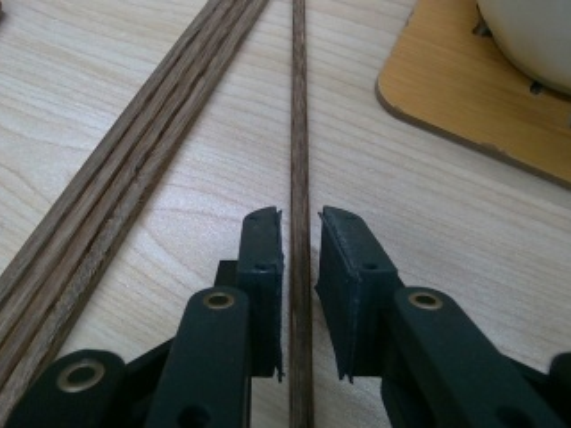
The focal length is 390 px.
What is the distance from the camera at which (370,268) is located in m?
0.075

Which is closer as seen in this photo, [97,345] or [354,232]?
[354,232]

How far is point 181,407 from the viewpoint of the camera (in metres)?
0.047

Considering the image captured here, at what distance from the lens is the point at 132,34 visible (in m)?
0.151

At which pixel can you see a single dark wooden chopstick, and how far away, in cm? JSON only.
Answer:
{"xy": [300, 134], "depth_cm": 13.5}

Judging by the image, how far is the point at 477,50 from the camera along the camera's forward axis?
149mm

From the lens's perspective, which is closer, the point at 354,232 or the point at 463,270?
the point at 354,232

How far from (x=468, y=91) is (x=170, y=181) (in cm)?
11.0

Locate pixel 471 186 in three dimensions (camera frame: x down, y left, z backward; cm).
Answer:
(-0.9, -6.2, -13.2)

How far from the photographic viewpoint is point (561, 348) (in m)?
0.115

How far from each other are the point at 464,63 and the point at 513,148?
3.8cm

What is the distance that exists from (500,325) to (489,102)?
0.077m

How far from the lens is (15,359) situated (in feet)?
0.338

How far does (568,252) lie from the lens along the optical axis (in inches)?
4.93

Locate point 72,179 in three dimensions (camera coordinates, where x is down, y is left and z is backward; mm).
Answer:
(-11, 71, -124)

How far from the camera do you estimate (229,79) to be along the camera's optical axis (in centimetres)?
14.5

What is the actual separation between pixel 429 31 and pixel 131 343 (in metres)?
0.153

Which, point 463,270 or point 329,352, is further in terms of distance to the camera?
point 463,270

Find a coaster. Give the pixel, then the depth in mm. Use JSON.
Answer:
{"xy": [513, 125], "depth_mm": 137}
